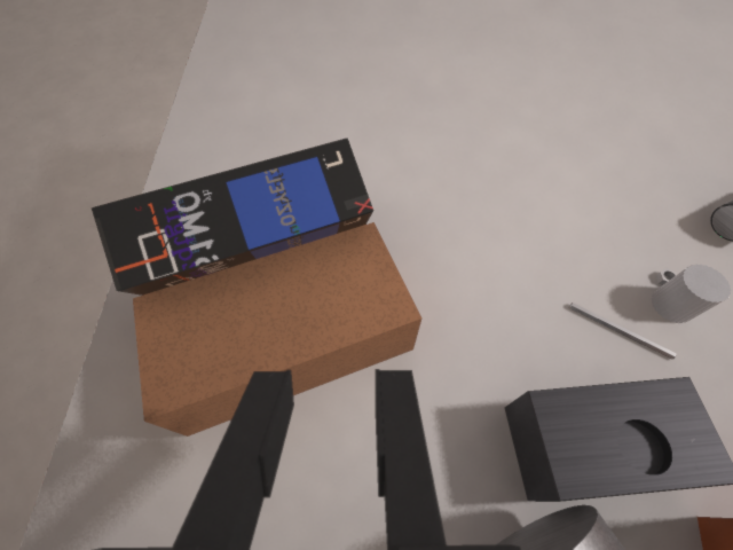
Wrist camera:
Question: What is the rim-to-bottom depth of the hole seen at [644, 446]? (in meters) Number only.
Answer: 0.006

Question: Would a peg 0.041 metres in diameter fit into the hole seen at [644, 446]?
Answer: No

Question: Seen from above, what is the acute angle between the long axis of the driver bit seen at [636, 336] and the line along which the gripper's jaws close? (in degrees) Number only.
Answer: 33

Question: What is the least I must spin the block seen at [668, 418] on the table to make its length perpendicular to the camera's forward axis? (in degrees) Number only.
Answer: 5

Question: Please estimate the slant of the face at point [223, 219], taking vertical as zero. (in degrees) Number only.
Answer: 65

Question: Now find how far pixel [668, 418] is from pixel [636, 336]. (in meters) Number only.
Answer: 0.064

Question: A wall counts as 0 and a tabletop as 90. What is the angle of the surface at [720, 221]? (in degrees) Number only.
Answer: 0

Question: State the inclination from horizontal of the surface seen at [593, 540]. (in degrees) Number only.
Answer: 31

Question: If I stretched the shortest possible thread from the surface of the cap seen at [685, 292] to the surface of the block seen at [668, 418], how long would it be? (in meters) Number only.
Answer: 0.052

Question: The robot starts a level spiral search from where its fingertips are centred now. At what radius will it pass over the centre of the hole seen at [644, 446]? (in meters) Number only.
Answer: 0.125

